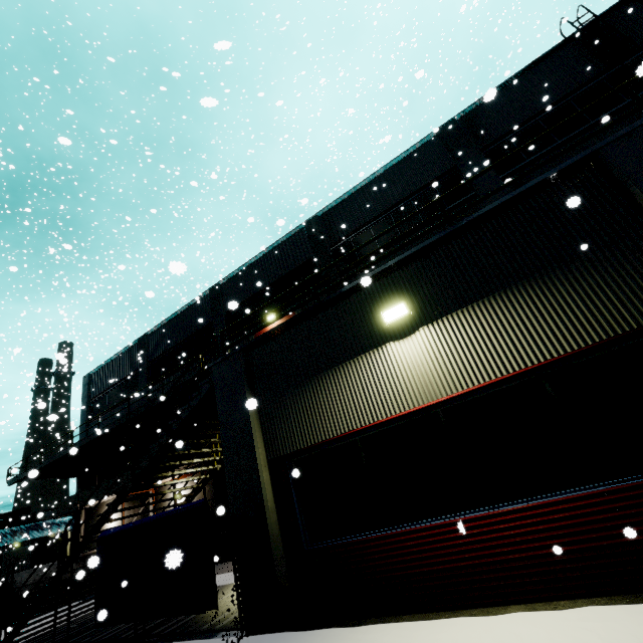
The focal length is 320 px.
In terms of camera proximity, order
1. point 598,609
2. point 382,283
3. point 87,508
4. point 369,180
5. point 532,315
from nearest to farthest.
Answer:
point 598,609 → point 532,315 → point 382,283 → point 369,180 → point 87,508

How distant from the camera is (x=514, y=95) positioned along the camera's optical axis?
14.0 meters

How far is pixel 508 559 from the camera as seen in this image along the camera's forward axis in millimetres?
4121

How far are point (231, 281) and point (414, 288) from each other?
55.7 ft

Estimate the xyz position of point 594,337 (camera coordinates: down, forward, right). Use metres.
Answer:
(0.20, 4.23, 3.59)

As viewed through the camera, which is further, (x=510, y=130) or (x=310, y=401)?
(x=510, y=130)

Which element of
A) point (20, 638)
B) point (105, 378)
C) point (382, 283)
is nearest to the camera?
point (382, 283)

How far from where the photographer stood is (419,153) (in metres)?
15.8

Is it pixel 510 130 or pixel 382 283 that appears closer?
pixel 382 283

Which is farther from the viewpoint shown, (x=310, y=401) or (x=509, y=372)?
(x=310, y=401)

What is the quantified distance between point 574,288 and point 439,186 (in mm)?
12111

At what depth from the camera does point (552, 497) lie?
409 cm

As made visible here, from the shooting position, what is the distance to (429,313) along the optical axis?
17.9 ft

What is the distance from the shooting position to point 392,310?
5633 mm

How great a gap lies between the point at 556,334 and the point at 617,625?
10.0ft

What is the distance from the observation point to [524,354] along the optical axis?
4.59 metres

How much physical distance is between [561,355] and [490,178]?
38.5ft

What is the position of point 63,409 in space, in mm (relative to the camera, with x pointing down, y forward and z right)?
(3123, 11422, -9155)

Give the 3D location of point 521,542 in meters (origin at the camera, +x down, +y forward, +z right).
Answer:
(2.81, 4.10, 2.55)

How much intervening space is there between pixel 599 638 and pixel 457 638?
4.21ft

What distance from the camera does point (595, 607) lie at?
3.21 m

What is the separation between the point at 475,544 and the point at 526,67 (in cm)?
1809

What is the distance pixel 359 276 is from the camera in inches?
623
